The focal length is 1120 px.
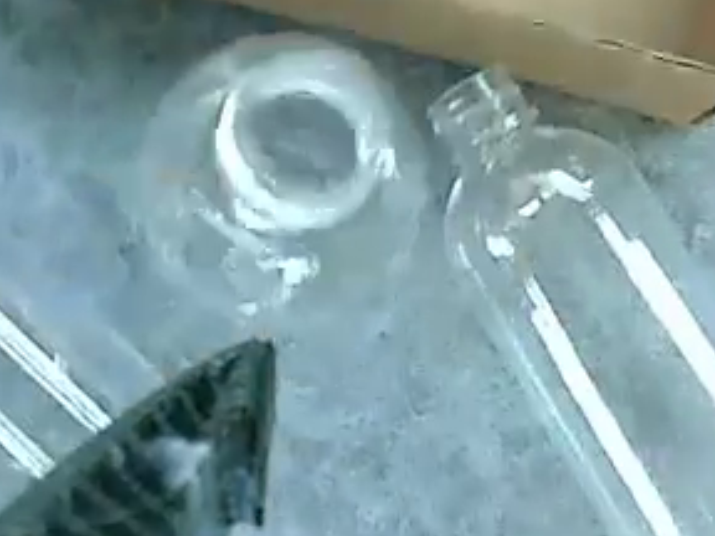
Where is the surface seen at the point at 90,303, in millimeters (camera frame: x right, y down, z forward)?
(-54, 7, 231)

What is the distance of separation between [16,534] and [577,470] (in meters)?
0.158

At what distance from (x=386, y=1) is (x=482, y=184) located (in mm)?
48

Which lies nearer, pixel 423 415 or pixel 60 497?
pixel 60 497

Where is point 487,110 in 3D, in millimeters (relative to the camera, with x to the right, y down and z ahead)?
(29, -35, 244)

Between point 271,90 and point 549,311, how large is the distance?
7.6cm

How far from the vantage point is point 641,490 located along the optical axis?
0.235m

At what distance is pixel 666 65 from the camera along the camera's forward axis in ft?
0.698

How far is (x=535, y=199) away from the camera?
0.242 metres

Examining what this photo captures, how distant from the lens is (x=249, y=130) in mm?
239

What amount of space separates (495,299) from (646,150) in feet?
0.159

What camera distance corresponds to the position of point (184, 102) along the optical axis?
0.239m

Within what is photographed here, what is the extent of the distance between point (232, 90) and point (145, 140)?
2.1 cm

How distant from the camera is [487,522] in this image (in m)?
0.231

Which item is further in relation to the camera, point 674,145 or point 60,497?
point 674,145

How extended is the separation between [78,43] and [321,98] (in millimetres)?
54

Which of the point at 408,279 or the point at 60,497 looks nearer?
the point at 60,497

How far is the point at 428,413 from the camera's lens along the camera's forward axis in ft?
0.767

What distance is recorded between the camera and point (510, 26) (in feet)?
0.696

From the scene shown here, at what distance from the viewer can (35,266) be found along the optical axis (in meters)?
0.231

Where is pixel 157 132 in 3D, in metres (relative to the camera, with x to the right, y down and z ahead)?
(-0.043, -0.029, 0.238)
